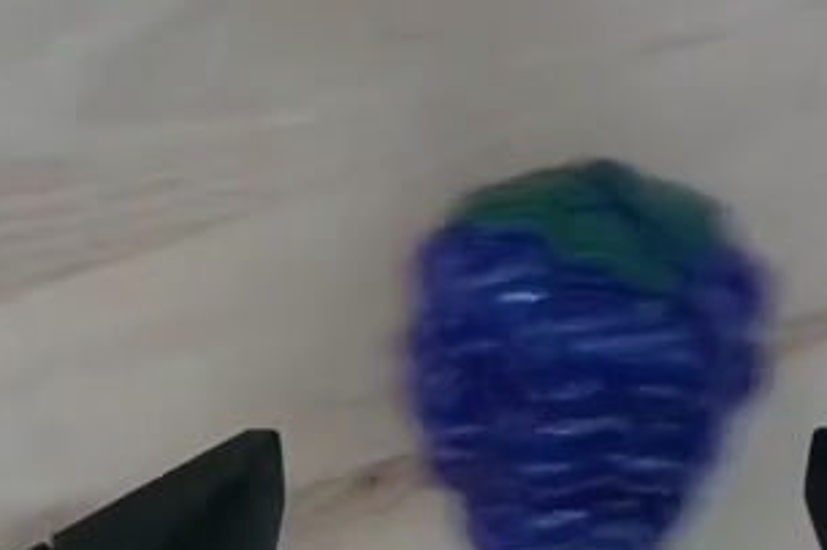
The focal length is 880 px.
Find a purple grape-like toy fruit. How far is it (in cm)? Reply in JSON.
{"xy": [589, 285], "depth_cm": 10.0}
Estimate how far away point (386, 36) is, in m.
0.139
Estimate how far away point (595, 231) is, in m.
0.102
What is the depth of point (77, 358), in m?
0.148
